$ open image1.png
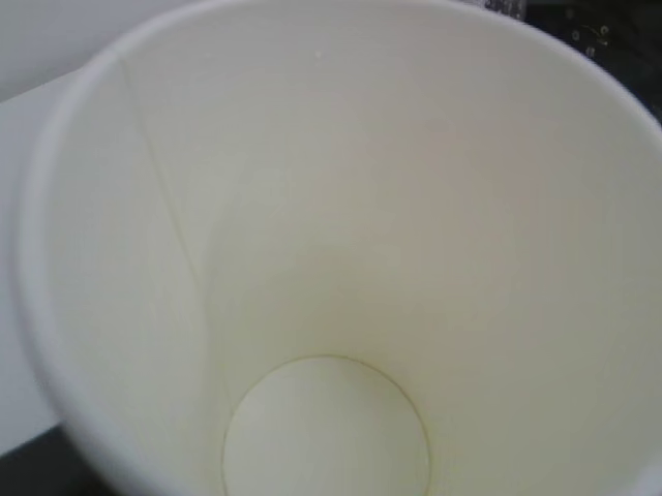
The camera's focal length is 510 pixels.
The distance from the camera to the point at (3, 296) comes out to 28.6 centimeters.
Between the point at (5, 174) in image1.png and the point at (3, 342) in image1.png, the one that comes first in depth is the point at (3, 342) in image1.png.
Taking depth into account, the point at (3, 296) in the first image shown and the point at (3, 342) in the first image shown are 3.3 centimeters apart.
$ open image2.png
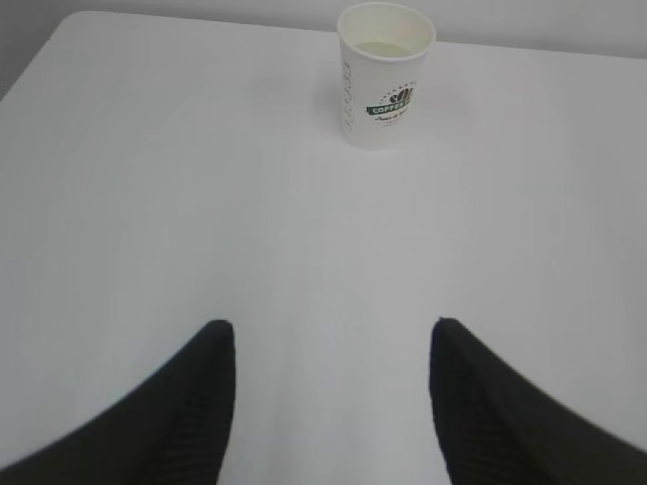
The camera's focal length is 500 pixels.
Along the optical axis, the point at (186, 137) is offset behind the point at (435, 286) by 9.7 centimeters.
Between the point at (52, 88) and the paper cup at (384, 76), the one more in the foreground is the paper cup at (384, 76).
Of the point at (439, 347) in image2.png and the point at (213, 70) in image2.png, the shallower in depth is the point at (439, 347) in image2.png.
